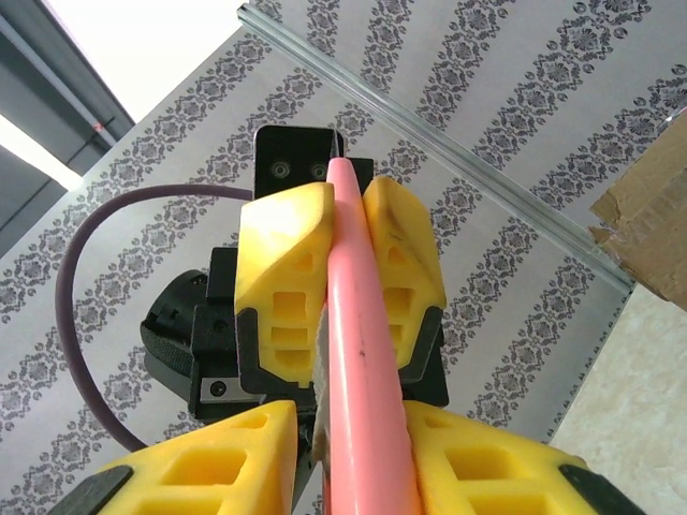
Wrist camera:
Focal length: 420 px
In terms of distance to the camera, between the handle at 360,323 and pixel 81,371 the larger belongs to pixel 81,371.
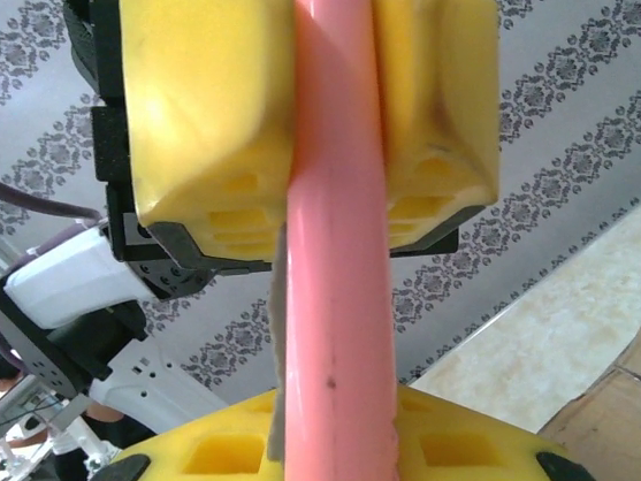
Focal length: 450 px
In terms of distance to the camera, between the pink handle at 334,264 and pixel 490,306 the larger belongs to pixel 490,306.
